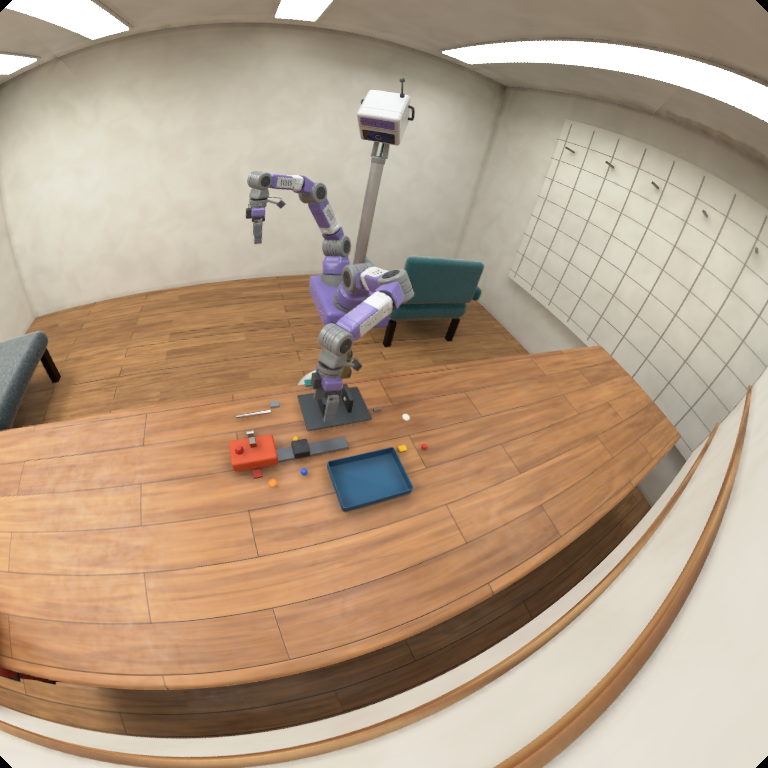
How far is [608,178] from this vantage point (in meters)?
2.022

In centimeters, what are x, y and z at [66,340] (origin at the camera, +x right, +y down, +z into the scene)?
(-335.6, -46.0, 220.0)

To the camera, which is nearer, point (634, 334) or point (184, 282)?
point (634, 334)

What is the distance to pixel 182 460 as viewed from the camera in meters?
0.842

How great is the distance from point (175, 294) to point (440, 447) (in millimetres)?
3481

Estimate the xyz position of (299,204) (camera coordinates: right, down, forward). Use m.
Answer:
(-0.945, -2.007, 3.135)

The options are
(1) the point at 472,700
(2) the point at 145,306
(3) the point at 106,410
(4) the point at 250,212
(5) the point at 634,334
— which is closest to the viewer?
(1) the point at 472,700

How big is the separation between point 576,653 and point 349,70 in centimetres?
410.2

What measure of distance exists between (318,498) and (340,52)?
3.815 meters

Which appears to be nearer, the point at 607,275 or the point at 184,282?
the point at 607,275

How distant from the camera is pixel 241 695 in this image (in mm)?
913

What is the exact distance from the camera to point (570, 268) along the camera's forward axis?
2714 mm

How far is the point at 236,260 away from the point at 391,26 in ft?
9.942

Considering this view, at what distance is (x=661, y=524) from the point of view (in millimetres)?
641

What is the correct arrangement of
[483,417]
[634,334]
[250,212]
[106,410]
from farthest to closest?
[634,334], [106,410], [483,417], [250,212]

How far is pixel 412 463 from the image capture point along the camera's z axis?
101.9 centimetres

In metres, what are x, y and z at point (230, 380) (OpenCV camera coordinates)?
(-1.212, -0.028, 2.349)

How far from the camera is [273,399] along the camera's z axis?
3.593 ft

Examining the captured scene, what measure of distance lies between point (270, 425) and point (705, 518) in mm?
1222

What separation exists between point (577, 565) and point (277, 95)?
477.1 centimetres

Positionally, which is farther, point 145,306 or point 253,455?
point 145,306

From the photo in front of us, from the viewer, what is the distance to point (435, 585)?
739mm

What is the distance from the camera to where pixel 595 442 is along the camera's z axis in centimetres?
125.3
